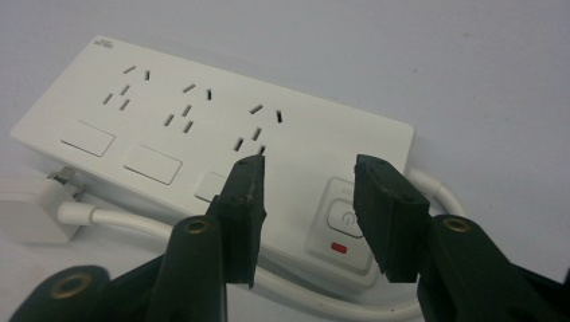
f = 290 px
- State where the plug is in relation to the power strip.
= The plug is next to the power strip, by its left end.
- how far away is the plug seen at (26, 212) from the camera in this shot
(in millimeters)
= 139
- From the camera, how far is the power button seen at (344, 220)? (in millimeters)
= 130
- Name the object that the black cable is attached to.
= The cable is white, not black, and it is attached to the power strip.
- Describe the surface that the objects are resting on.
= The objects are resting on a plain, pale greyish surface.
